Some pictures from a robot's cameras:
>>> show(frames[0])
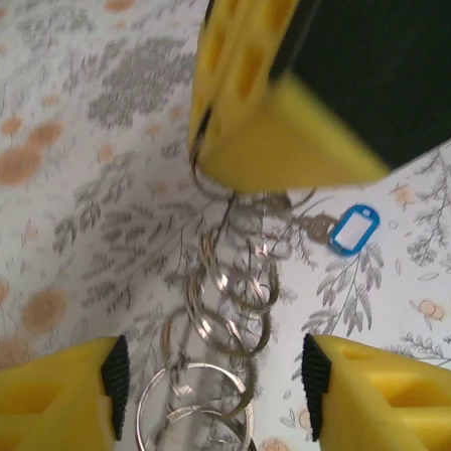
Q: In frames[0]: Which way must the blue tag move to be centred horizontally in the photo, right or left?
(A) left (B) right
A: A
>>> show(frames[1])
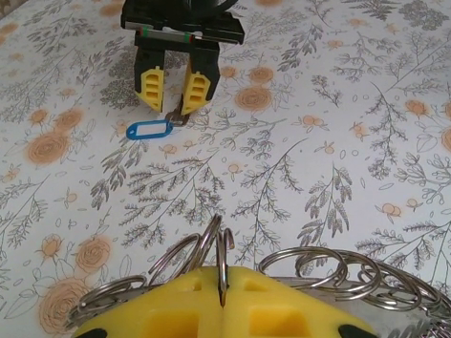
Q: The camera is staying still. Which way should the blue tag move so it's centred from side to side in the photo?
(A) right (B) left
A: A
